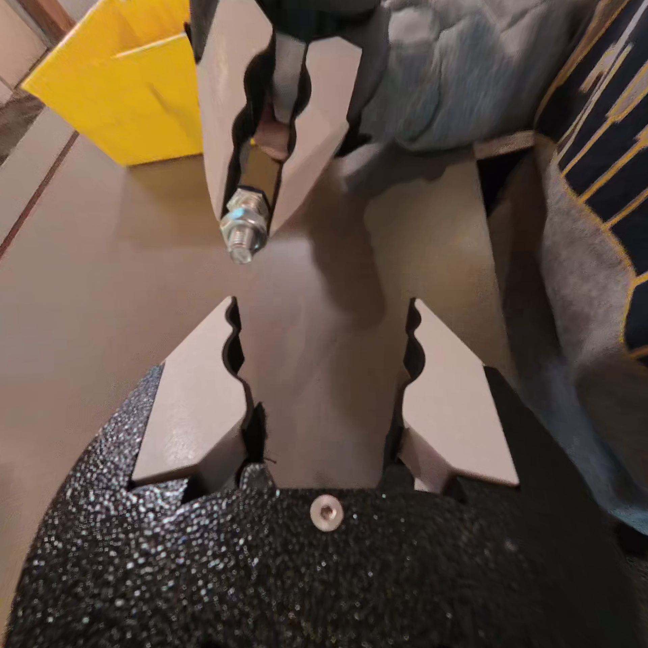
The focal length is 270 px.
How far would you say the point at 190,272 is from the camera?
262 millimetres

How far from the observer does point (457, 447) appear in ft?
0.213

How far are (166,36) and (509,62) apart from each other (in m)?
0.457

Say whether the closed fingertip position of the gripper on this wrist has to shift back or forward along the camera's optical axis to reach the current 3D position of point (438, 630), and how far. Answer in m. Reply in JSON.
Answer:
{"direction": "back", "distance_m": 0.114}

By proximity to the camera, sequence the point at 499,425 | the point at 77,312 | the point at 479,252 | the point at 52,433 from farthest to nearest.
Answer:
the point at 77,312, the point at 52,433, the point at 479,252, the point at 499,425

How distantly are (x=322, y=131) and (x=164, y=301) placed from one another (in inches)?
8.28

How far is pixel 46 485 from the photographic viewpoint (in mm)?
211

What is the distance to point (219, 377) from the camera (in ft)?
0.273

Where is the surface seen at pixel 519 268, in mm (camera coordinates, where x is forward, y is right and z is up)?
(243, 175, 50)

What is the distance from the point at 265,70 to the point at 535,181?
0.817 feet

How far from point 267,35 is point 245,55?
0.051ft

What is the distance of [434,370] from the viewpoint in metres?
0.087

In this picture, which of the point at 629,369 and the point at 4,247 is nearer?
the point at 629,369

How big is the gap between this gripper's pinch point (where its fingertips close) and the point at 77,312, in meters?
0.288

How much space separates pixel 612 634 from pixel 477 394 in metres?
0.046

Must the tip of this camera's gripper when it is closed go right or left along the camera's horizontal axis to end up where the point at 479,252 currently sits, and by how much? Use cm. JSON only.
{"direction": "right", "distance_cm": 11.0}

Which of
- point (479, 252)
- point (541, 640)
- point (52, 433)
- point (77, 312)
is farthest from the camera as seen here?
point (77, 312)

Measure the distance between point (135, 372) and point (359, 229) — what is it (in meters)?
0.226

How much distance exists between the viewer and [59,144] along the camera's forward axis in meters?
0.465

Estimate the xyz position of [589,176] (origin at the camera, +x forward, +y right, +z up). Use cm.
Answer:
(16.2, 15.8, 8.8)

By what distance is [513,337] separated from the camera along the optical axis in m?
0.241

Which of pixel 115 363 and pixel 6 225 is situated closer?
pixel 115 363

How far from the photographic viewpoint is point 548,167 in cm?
20.2

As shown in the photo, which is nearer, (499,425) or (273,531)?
(273,531)

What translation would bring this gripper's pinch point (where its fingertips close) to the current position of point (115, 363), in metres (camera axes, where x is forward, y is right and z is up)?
(0.090, -0.186, -0.050)

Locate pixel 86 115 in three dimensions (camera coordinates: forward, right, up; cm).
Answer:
(30.0, -26.2, 23.0)

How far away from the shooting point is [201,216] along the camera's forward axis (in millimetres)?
290
